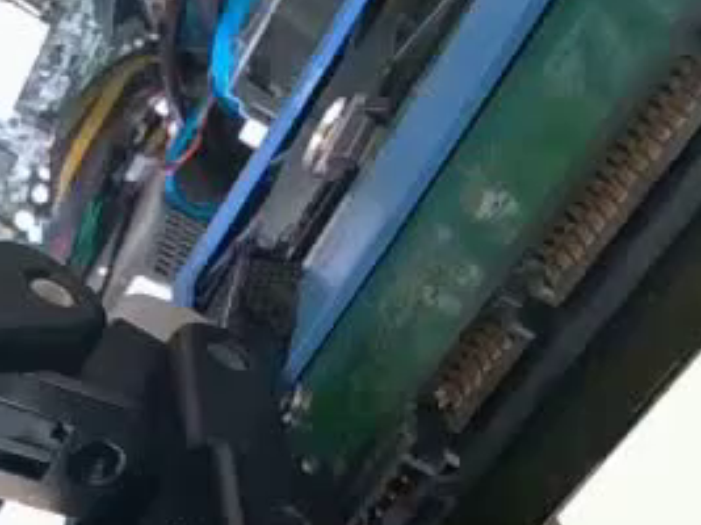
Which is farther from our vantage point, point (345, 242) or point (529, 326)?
point (345, 242)

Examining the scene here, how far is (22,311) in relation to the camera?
10.3 centimetres

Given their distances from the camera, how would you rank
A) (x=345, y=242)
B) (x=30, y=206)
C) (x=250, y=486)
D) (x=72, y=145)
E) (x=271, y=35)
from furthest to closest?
(x=30, y=206), (x=72, y=145), (x=271, y=35), (x=345, y=242), (x=250, y=486)

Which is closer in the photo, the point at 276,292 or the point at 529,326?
the point at 529,326

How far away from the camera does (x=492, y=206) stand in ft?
0.36

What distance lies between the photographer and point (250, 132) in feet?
1.22

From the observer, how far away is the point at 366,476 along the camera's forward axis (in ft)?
0.35

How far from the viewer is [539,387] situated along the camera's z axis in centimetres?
10.0

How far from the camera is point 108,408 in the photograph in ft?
0.35

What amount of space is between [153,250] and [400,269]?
228 millimetres

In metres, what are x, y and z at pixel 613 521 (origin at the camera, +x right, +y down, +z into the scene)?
(0.149, 0.147, 0.584)

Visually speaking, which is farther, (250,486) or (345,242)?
(345,242)

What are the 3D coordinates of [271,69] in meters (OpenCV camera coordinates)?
(-0.024, -0.057, 0.316)

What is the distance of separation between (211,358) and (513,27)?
4.8 centimetres

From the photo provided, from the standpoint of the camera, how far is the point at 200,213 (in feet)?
1.22

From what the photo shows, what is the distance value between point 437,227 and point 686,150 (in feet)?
0.10

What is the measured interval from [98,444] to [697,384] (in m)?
0.49

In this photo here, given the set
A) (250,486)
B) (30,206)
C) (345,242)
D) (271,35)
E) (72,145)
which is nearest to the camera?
(250,486)

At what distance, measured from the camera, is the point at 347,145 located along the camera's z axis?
0.15 metres

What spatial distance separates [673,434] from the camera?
56.1 centimetres

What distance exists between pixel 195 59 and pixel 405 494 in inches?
11.00

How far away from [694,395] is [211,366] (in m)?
0.48

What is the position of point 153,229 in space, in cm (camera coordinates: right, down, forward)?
(-6.6, -1.1, 35.0)
